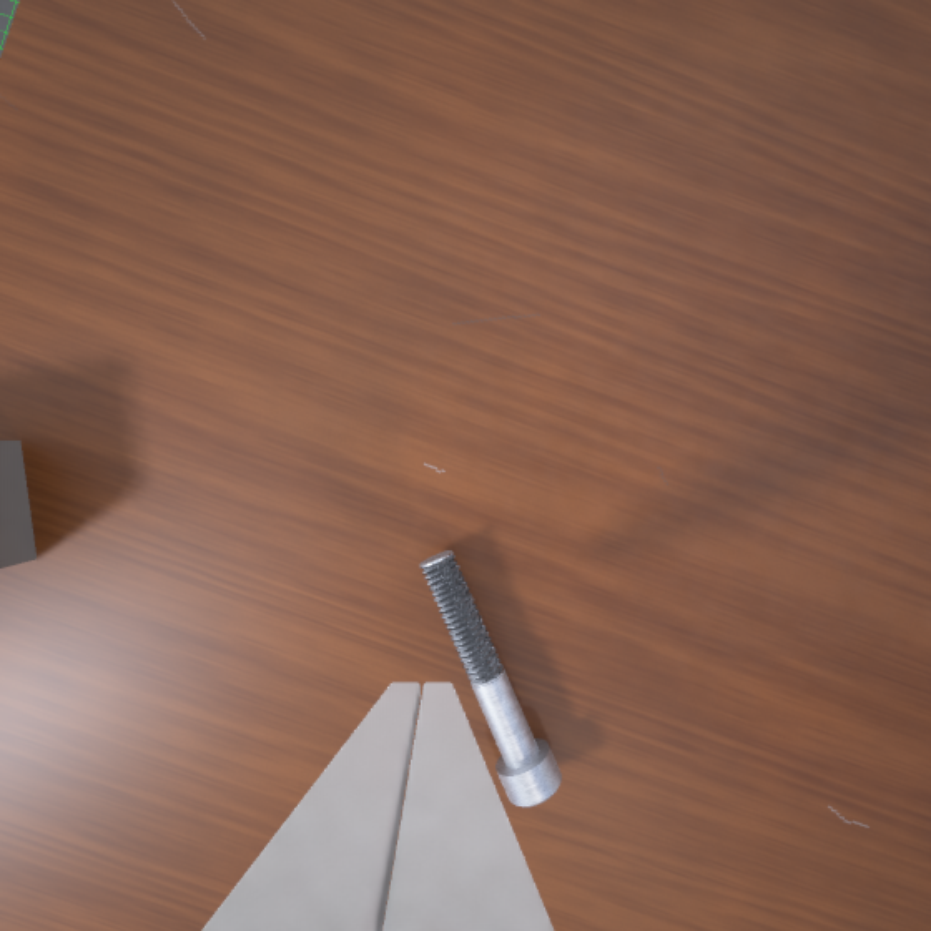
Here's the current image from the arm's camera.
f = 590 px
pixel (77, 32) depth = 19.1 centimetres
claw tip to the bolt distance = 5.4 centimetres
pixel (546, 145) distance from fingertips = 17.2 centimetres
